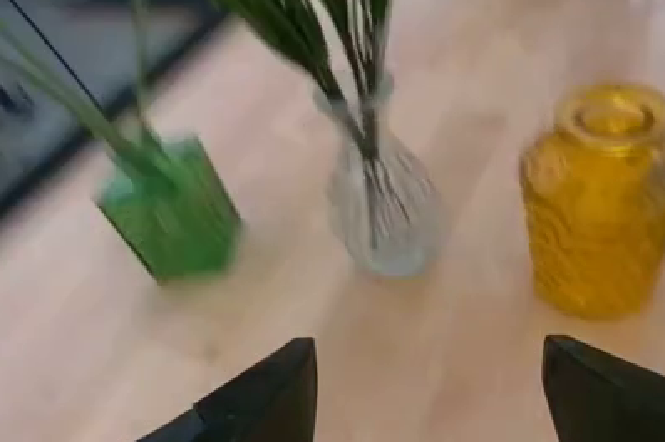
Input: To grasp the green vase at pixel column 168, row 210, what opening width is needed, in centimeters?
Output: Best guess: 7 cm.
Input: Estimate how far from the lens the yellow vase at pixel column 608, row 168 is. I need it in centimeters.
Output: Somewhere near 21 cm.
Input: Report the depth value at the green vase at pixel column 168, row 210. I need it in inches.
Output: The green vase at pixel column 168, row 210 sits about 12 in away.
